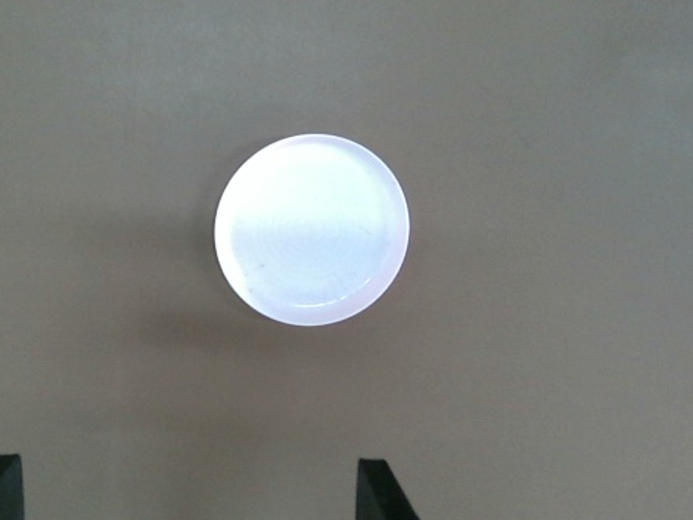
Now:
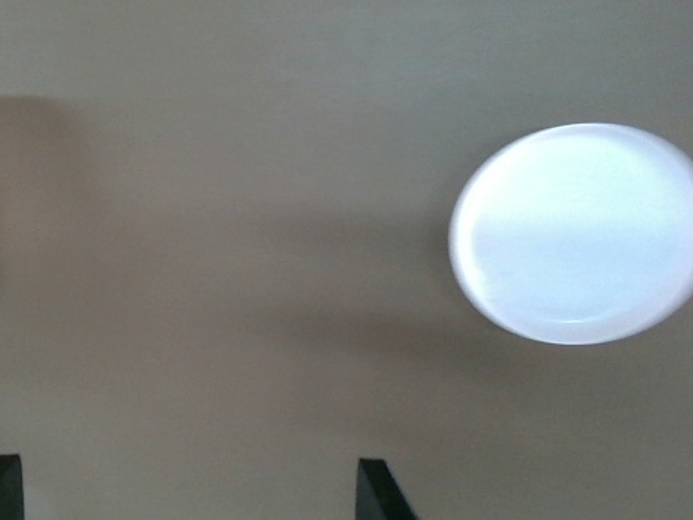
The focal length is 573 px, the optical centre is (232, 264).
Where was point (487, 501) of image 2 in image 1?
[256, 473]
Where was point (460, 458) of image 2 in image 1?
[232, 437]
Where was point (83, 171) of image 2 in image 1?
out of view
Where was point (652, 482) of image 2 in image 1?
[381, 436]
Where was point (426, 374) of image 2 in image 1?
[198, 362]
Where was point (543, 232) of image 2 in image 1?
[290, 227]
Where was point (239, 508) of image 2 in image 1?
hidden
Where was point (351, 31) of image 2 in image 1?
[116, 36]
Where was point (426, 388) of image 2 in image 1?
[199, 375]
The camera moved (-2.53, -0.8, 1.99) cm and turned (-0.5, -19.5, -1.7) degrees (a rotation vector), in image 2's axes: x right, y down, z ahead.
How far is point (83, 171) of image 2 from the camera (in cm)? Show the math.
Same point in image 1: out of view, so can't triangulate
Depth: about 62.1 cm
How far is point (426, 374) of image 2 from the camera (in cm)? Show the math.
Same point in image 1: (198, 362)
Lens distortion: small
Without the rotation = (198, 362) rotated by (0.5, 19.5, 1.7) degrees = (394, 362)
Parallax in x = 394 - 426 = -32 px
Pixels from centre = 394 - 232 = 162 px
Depth = (focal length * move right - pixels from centre * move ahead) / parallax = (573 * (-2.53) - 162 * 1.99) / (-32) = (-1449.69 - 322.38) / (-32) = -1772.07 / (-32) = 55.4 cm
